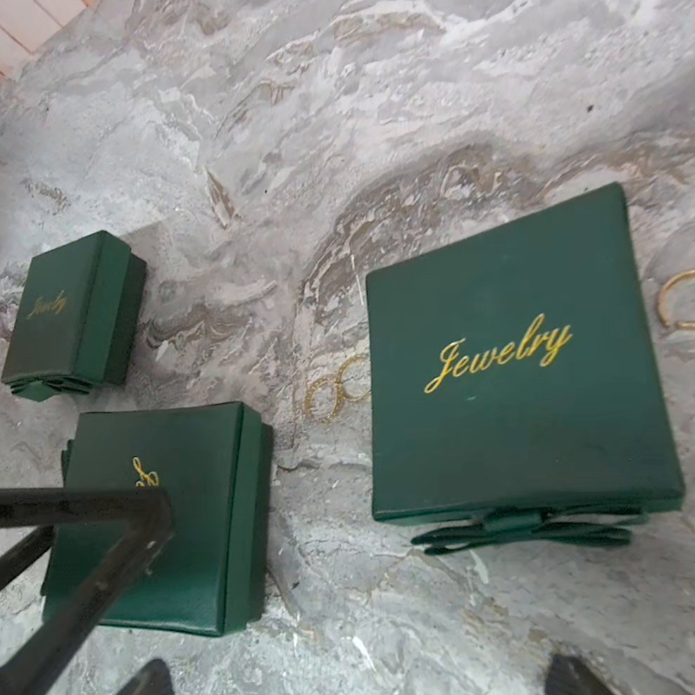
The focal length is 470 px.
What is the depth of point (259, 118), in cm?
29.3
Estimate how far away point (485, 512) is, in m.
0.14
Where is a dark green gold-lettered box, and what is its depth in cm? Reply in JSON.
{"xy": [522, 424], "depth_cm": 13.6}
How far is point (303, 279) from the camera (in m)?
0.24
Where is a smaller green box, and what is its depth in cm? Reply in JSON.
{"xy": [86, 279], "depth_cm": 27.8}
